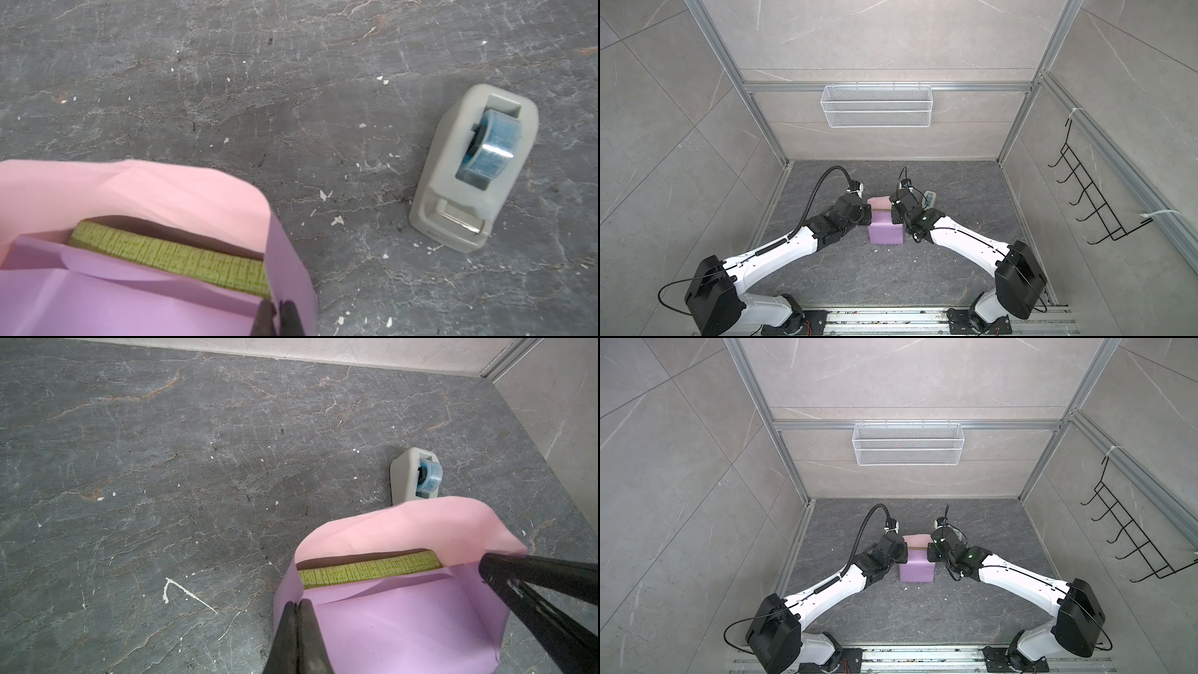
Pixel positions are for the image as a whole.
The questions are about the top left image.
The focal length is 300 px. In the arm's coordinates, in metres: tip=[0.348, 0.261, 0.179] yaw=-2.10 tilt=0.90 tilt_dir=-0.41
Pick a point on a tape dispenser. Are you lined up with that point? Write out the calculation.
Tape dispenser: at (472, 173)
Going straight down, the gripper lands at: (308, 297)
Gap right in the picture ~ 0.129 m
Gap up in the picture ~ 0.078 m
Picture right, in the arm's axes = (cos(yaw), sin(yaw)) = (cos(-2.10), sin(-2.10)) = (-0.505, -0.863)
Picture up, in the arm's axes = (-sin(yaw), cos(yaw)) = (0.863, -0.505)
Move = gap right * picture right + gap up * picture up = 0.129 * (-0.505, -0.863) + 0.078 * (0.863, -0.505) = (0.002, -0.151) m
Goal = tip + move = (0.348, 0.261) + (0.002, -0.151) = (0.350, 0.110) m
Length of the move = sqrt(0.002**2 + (-0.151)**2) = 0.151 m
Lined up (within 0.02 m)? 0.151 >= 0.02, so no
